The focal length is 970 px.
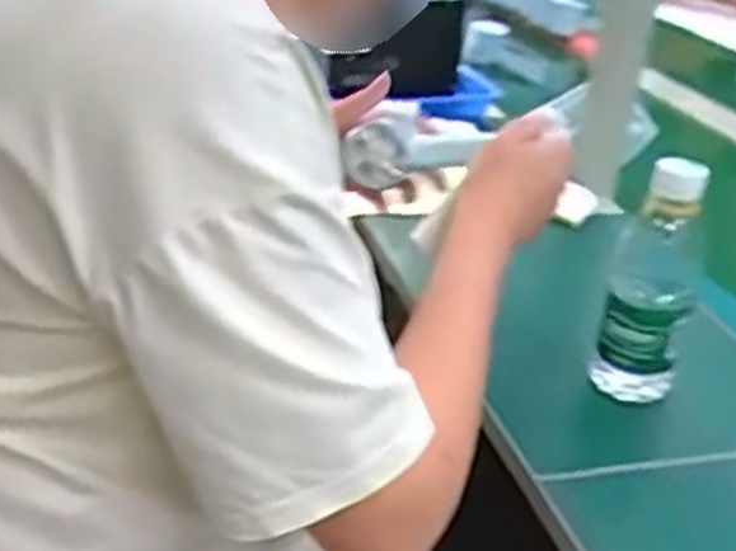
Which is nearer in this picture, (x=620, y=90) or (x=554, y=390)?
(x=554, y=390)

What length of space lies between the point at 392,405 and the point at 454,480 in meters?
0.08

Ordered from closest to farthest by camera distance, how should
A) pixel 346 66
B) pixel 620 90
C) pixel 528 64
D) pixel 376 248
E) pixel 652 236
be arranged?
pixel 652 236
pixel 376 248
pixel 620 90
pixel 346 66
pixel 528 64

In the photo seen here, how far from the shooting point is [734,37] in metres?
2.14

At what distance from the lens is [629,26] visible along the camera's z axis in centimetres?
104.1

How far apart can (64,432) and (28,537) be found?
6.5 centimetres

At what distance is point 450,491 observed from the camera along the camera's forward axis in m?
0.57

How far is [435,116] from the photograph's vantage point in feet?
4.13

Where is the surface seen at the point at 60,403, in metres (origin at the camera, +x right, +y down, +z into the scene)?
(-0.164, 0.068, 0.512)

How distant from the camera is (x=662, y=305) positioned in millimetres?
717

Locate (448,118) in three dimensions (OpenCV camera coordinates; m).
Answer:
(0.106, -0.208, 1.291)

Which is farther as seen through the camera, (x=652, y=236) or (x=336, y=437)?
(x=652, y=236)

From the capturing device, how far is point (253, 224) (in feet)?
1.59

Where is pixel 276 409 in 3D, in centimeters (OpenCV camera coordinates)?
(-4.6, 6.8, 49.1)

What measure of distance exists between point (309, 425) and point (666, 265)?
1.097ft

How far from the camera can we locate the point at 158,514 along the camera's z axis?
0.56 meters

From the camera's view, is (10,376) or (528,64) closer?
(10,376)

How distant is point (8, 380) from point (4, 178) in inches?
4.27

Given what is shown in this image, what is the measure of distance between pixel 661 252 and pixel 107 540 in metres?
0.42

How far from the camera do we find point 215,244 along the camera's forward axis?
47.6cm

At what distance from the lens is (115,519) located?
21.61 inches

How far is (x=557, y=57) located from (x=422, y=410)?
5.222 feet

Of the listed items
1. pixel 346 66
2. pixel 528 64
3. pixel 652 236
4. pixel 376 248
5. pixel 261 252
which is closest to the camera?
pixel 261 252
